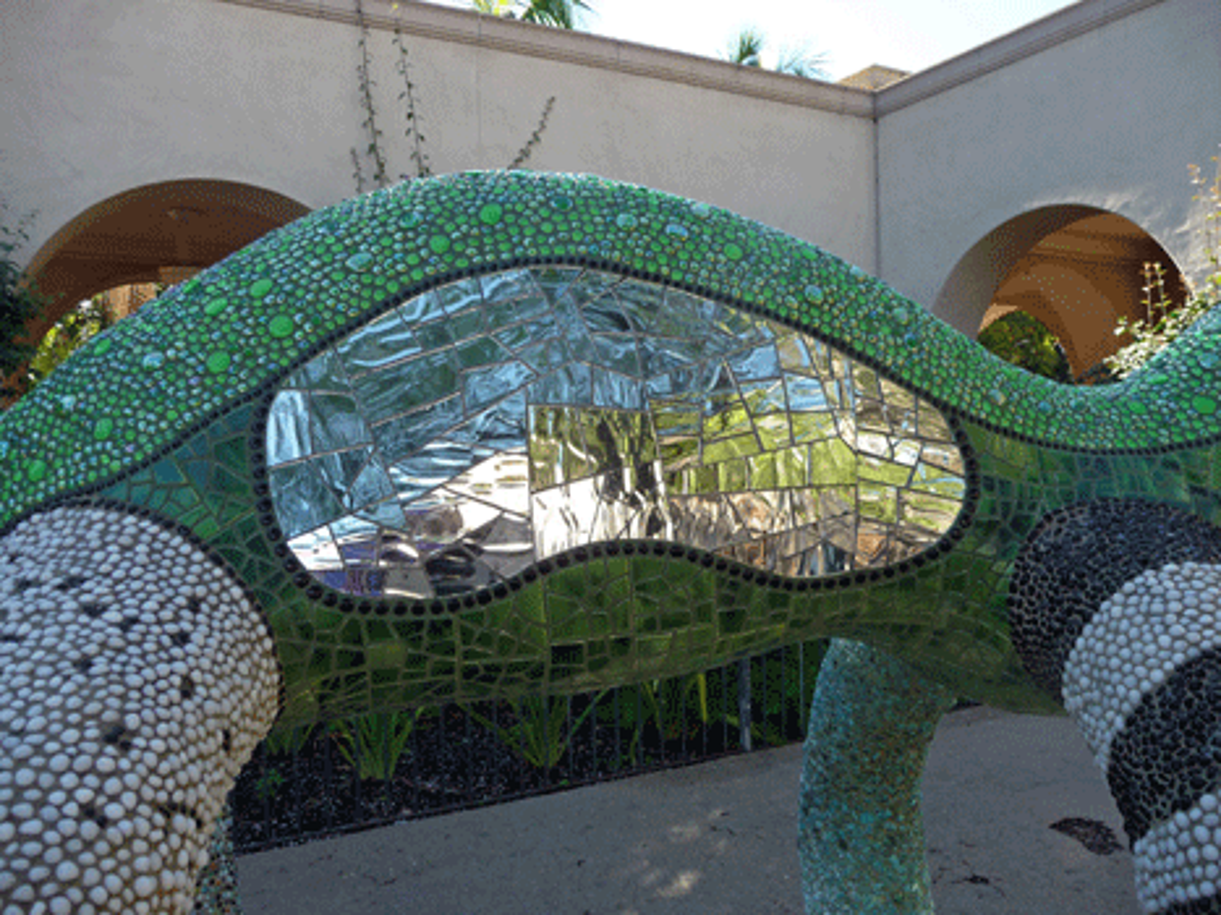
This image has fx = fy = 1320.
the mosaic eye shape at <597, 440> maximum length: 3.7 ft.
